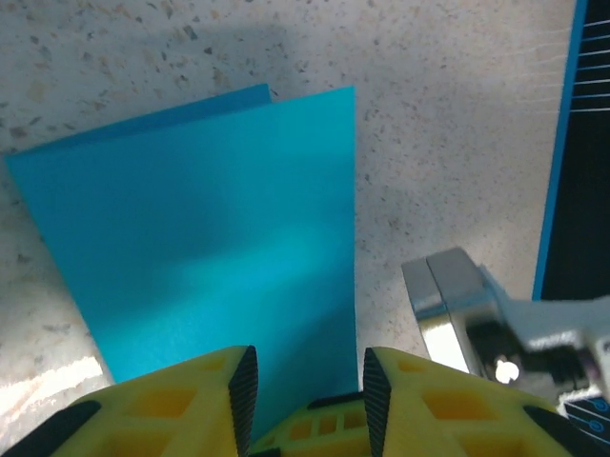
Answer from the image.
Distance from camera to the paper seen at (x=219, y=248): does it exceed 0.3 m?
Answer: no
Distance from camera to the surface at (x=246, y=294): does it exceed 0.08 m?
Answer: yes
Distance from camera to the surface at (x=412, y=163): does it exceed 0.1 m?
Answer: yes
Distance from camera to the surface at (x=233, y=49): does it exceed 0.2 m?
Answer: no
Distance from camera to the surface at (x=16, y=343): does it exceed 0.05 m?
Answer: yes
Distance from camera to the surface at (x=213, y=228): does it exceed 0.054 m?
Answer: yes
